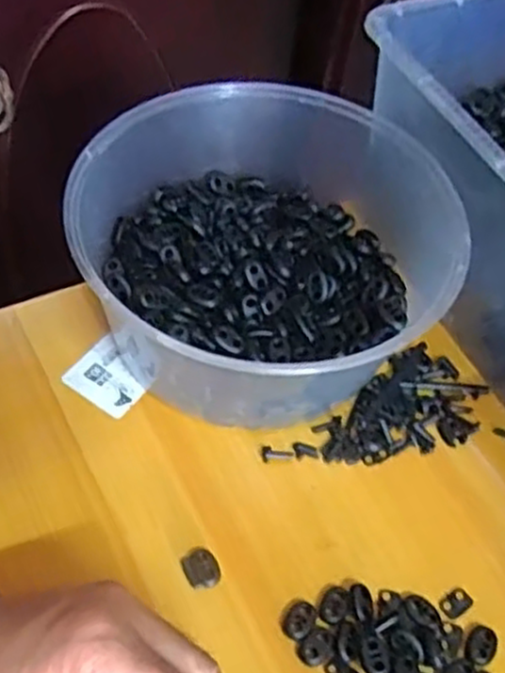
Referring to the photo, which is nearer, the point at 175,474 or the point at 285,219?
the point at 175,474

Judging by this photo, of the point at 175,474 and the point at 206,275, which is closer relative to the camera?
the point at 175,474

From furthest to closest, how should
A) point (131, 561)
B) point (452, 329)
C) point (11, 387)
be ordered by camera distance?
1. point (452, 329)
2. point (11, 387)
3. point (131, 561)

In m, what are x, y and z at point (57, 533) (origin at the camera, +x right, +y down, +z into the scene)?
(-0.111, 0.112, 0.413)

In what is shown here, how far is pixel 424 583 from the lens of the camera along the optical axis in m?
0.421

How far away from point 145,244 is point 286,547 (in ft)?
0.712

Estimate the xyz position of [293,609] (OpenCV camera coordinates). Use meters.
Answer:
(0.022, 0.148, 0.399)

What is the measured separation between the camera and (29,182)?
0.679 metres

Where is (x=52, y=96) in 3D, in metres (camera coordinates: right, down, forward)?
(-0.165, -0.195, 0.632)

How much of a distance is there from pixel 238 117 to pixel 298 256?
0.102 metres

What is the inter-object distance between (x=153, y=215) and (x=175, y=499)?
0.655 ft

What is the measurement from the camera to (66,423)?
1.492 ft

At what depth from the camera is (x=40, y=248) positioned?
0.734 m

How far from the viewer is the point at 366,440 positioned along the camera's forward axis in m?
0.470

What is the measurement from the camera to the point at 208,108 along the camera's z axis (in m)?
0.514

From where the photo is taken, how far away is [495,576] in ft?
1.408

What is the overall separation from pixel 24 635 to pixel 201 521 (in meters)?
0.159

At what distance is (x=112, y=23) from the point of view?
60.6cm

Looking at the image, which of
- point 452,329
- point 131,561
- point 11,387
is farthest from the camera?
point 452,329

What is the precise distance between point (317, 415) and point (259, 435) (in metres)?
0.038

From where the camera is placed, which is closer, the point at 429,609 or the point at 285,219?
the point at 429,609

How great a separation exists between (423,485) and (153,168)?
0.270m

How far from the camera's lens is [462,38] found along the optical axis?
0.551m
